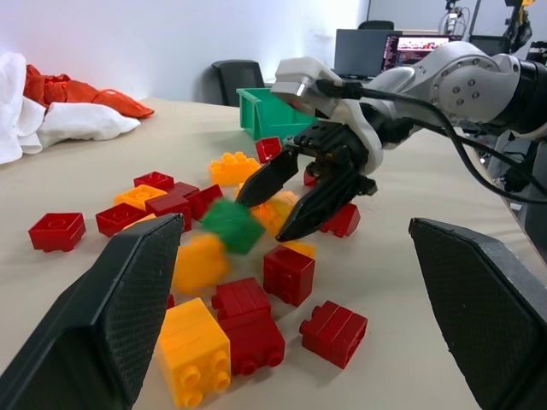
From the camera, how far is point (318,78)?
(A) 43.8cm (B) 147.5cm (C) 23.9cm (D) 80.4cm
C
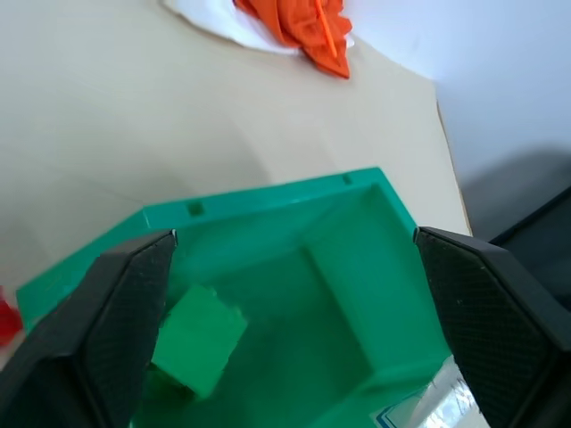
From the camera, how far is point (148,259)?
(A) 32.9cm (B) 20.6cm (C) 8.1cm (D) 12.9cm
C
